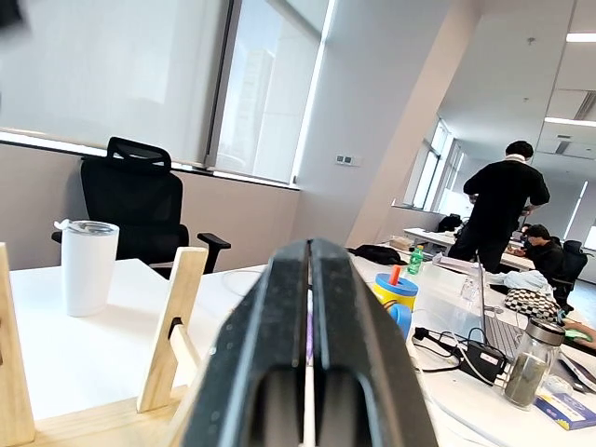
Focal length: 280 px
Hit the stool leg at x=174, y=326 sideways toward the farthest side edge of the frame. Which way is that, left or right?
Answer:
right
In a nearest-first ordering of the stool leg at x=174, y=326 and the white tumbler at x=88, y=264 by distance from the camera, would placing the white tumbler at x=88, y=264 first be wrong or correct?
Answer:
wrong
